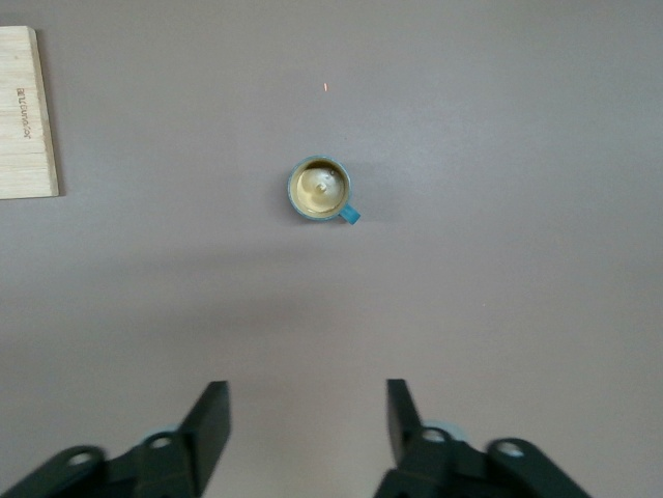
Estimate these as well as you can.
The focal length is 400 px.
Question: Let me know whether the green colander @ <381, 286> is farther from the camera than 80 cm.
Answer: I can't spot any green colander.

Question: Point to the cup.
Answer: <320, 190>

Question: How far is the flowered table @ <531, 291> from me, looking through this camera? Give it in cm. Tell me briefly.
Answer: I can't spot any flowered table.

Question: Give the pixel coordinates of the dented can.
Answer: I don't see a dented can.

